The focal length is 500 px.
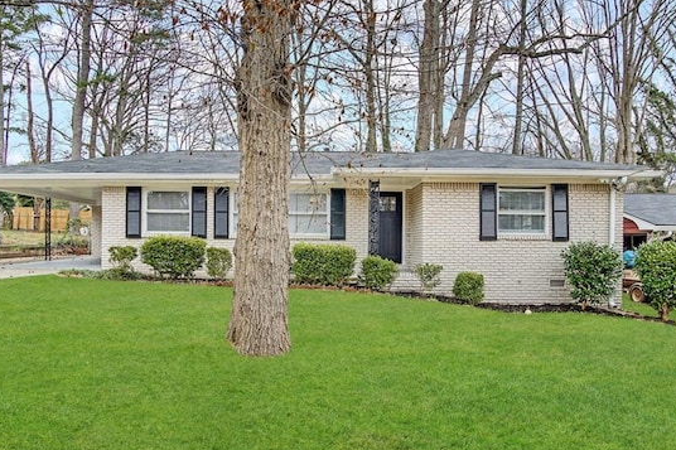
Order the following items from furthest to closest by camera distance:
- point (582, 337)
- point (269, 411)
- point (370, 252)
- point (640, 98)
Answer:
1. point (640, 98)
2. point (370, 252)
3. point (582, 337)
4. point (269, 411)

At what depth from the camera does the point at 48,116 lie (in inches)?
988

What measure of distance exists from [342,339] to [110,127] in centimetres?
2180

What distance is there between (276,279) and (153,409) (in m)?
1.81

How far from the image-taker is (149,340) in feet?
18.5

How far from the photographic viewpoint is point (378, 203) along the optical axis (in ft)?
37.3

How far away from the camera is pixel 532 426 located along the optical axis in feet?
12.6

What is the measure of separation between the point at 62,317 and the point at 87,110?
64.3 ft

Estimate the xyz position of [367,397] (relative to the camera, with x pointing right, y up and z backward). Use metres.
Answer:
(0.25, -1.45, -4.26)

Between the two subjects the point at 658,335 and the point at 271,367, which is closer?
the point at 271,367

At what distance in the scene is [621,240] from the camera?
11.0 meters

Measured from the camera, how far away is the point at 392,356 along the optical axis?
18.0ft

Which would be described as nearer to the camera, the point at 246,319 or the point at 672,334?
the point at 246,319

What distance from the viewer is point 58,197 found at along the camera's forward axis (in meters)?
16.1

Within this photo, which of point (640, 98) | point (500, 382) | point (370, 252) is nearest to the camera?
point (500, 382)

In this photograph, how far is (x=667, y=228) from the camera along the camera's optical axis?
51.1ft

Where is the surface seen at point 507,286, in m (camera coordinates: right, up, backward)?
(3.65, -1.33, -10.93)

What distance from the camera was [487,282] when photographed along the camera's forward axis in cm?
1087

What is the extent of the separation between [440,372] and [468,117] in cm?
2047

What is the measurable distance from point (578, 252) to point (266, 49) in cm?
792

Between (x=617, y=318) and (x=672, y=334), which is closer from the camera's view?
(x=672, y=334)

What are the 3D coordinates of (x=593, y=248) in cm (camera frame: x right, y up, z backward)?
(510, -47, -1014)

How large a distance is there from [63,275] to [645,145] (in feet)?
83.0
